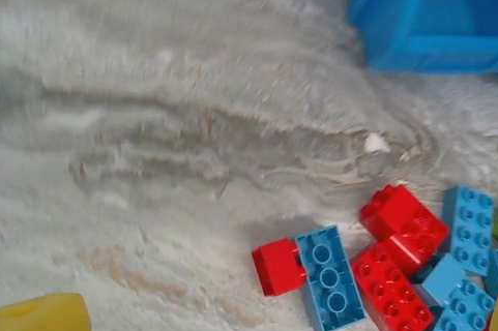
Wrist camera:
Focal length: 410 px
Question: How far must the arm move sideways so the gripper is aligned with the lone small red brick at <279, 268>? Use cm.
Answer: Left: 0.6 cm

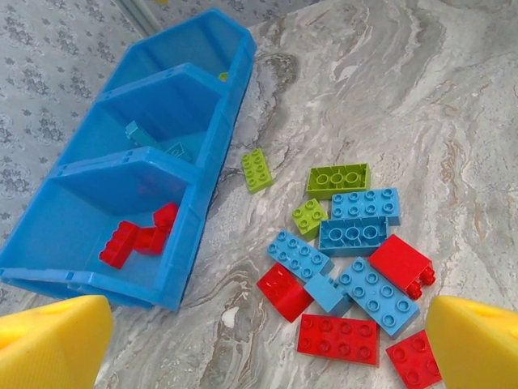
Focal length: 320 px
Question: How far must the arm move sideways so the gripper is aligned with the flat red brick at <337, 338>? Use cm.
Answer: Right: 5.8 cm

